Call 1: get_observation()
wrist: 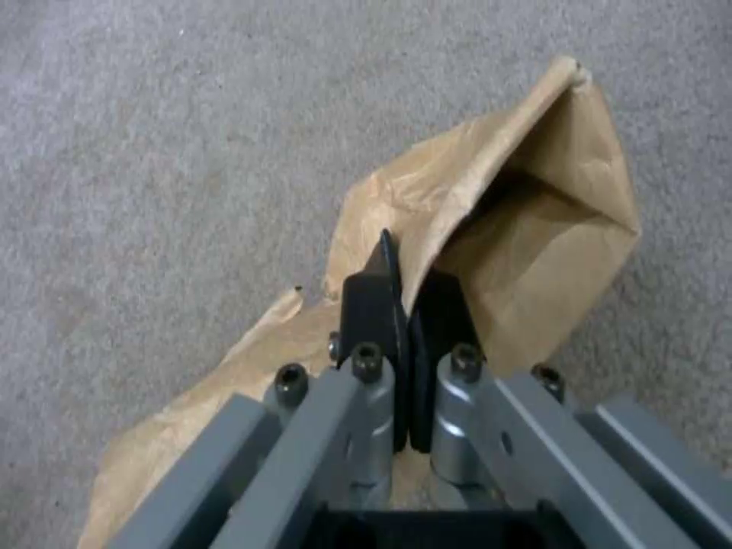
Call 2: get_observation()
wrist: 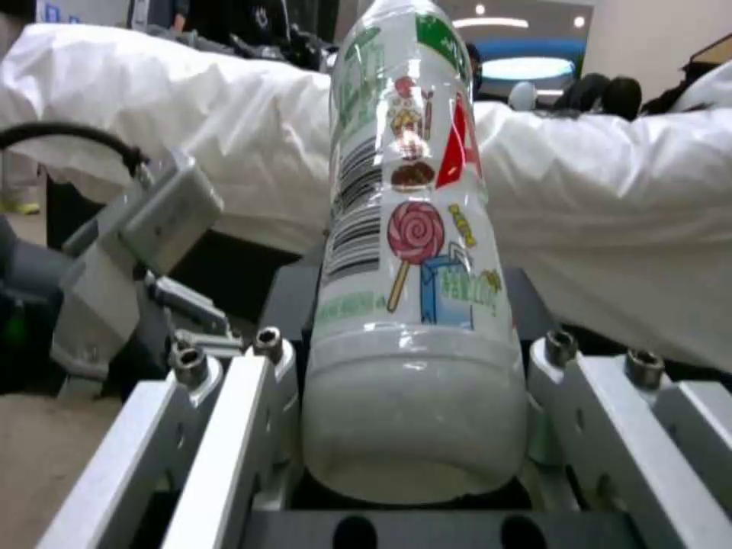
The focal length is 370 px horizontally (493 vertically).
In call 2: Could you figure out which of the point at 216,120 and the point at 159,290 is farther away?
The point at 216,120
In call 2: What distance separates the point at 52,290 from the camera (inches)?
5.8 inches
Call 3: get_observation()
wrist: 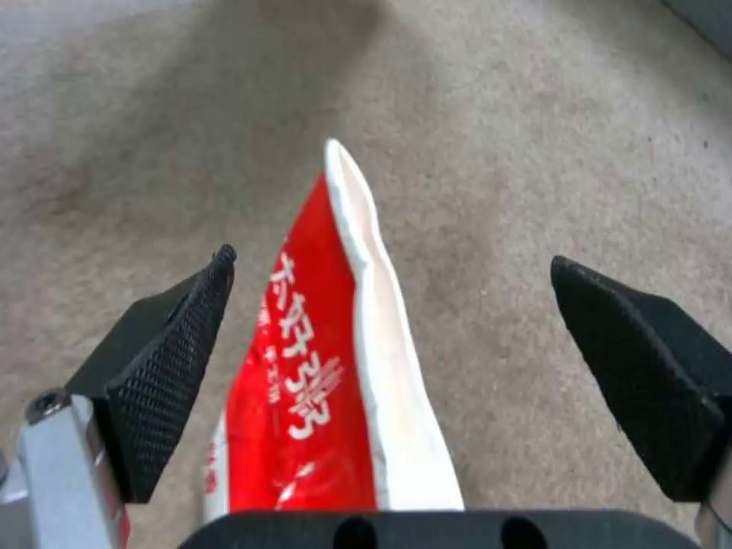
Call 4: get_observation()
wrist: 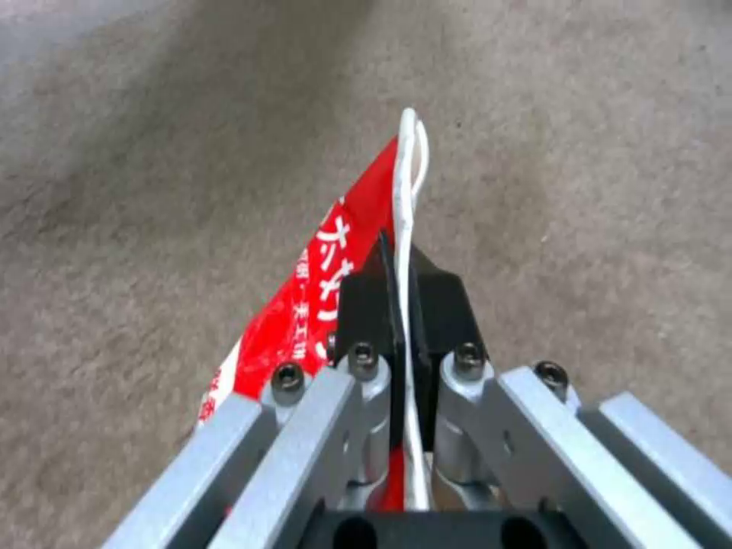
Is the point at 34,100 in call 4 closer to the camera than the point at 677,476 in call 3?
No
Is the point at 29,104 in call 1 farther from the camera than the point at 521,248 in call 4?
Yes
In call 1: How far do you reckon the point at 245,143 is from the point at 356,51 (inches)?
3.2 inches
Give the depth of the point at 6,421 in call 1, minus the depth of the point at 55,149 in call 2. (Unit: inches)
-17.6 inches
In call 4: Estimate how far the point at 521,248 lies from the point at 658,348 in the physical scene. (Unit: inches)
2.5 inches
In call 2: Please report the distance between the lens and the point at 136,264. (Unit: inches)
6.9 inches
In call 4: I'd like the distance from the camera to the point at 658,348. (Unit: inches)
6.1 inches
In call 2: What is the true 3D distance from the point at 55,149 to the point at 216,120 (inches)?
12.7 inches
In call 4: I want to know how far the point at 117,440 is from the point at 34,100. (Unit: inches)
8.7 inches
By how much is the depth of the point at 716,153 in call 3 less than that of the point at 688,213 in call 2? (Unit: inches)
5.9 inches
